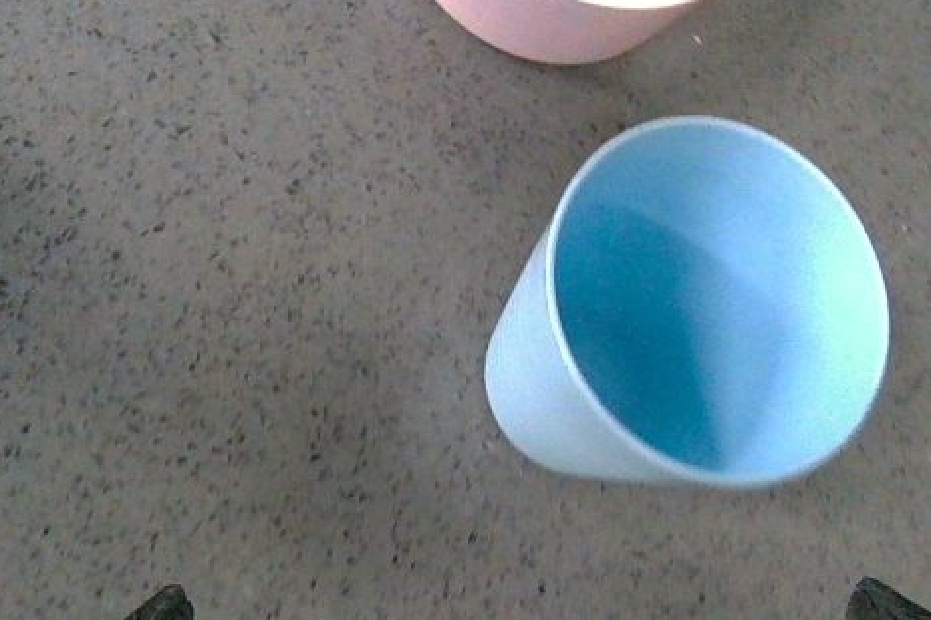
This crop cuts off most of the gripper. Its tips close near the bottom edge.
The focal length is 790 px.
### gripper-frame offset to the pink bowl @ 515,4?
0.010 metres to the right; 0.062 metres up; 0.177 metres forward

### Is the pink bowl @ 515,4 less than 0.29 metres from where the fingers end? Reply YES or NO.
YES

